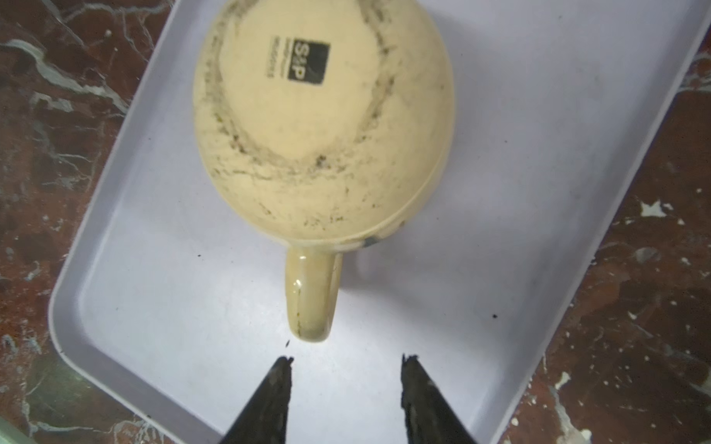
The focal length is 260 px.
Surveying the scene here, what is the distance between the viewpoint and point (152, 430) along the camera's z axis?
0.169m

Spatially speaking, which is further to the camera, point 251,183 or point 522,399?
point 522,399

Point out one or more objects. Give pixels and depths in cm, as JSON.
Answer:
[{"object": "mug", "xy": [323, 119], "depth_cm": 7.1}]

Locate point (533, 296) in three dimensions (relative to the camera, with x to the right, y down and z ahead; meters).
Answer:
(0.098, 0.039, 0.150)

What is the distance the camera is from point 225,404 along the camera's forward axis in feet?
0.533

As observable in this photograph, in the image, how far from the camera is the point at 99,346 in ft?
0.554

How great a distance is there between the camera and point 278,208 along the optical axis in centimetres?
7.8

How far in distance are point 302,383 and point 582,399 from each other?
0.158 m

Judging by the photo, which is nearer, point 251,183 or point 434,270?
point 251,183

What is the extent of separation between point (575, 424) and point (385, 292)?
4.83 inches

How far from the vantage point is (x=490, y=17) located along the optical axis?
0.502ft

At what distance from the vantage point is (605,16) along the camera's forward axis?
0.148 metres

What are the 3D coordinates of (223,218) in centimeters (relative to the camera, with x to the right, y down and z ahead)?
(-8.4, -0.2, 16.3)

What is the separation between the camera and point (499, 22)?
0.153 metres

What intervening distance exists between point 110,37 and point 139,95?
6.4 centimetres

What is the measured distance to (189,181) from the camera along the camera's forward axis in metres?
0.166

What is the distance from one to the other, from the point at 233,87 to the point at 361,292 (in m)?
0.119
